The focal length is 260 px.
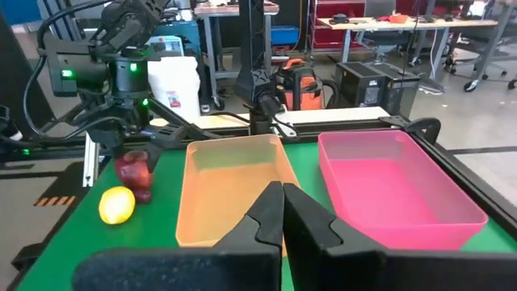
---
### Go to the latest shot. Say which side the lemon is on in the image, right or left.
left

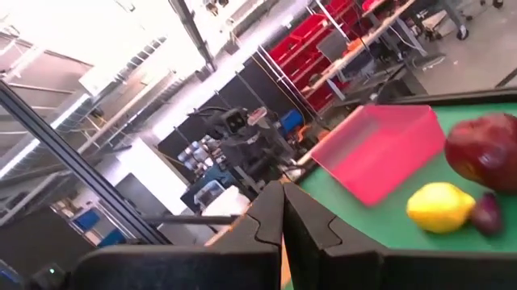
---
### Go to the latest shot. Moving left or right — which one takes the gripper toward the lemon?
right

